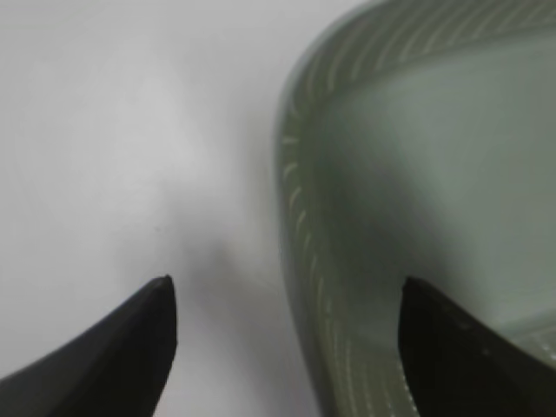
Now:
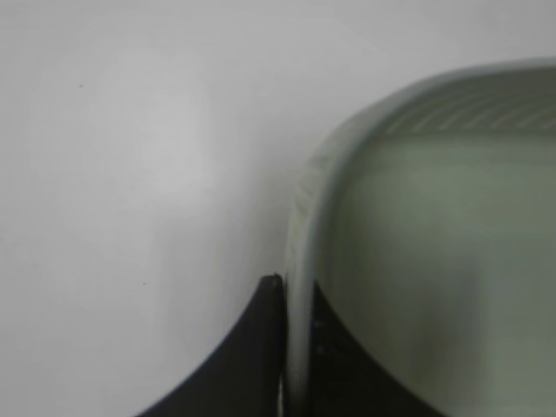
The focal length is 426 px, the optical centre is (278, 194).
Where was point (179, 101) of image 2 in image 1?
[110, 131]
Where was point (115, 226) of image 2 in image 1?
[65, 308]
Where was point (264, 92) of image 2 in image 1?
[220, 96]
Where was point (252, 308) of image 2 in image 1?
on the gripper
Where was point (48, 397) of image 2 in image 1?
out of view
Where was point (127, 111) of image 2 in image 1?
[45, 160]
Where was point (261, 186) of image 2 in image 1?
[241, 217]
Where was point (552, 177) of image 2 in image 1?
out of view
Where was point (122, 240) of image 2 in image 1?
[79, 323]
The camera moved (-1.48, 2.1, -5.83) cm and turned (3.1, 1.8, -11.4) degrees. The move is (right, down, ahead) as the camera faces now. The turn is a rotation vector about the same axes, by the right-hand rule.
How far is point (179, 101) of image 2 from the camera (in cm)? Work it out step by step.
Same point in image 1: (110, 131)
Lens distortion: small
Without the rotation = (110, 131) rotated by (-3.1, -1.8, 11.4) degrees = (110, 120)
Disparity in x = 110 - 179 = -69 px
Pixels from centre = 110 - 278 = -168 px
Depth = (focal length · move right - pixels from centre · move ahead) / disparity = (426 · (-1.48) - (-168) · (-5.83)) / (-69) = (-630.48 - 979.44) / (-69) = -1609.92 / (-69) = 23.3 cm
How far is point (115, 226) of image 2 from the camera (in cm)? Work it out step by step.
Same point in image 1: (65, 308)
Lens distortion: small
Without the rotation = (65, 308) rotated by (-3.1, -1.8, 11.4) degrees = (24, 288)
Disparity in x = 24 - 115 = -91 px
Pixels from centre = 24 - 278 = -254 px
Depth = (focal length · move right - pixels from centre · move ahead) / disparity = (426 · (-1.48) - (-254) · (-5.83)) / (-91) = (-630.48 - 1480.82) / (-91) = -2111.3 / (-91) = 23.2 cm
